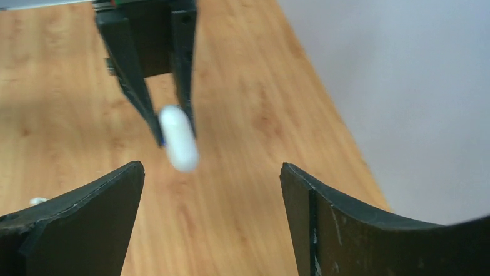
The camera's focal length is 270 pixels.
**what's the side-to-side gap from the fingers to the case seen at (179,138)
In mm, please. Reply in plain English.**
The side offset from the fingertips to the case seen at (179,138) works out to 32 mm to the left.

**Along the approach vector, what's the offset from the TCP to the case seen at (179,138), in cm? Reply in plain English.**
For the fingertips to be even with the case seen at (179,138), the arm must advance 6.9 cm.

